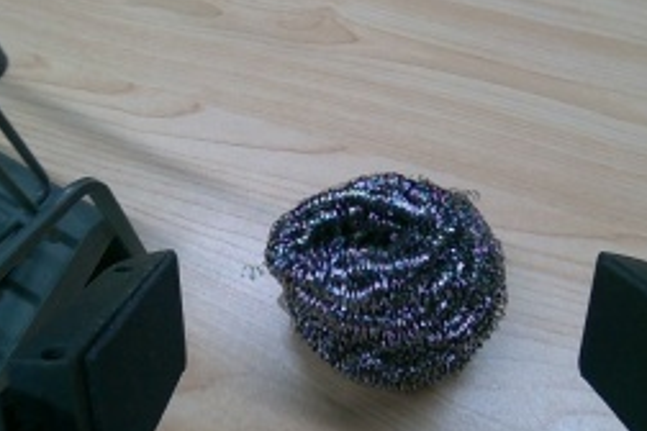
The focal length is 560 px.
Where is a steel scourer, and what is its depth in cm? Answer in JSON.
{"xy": [386, 273], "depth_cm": 13.1}
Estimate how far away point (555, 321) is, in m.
0.179
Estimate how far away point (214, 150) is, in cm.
21.9
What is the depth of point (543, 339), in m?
0.176
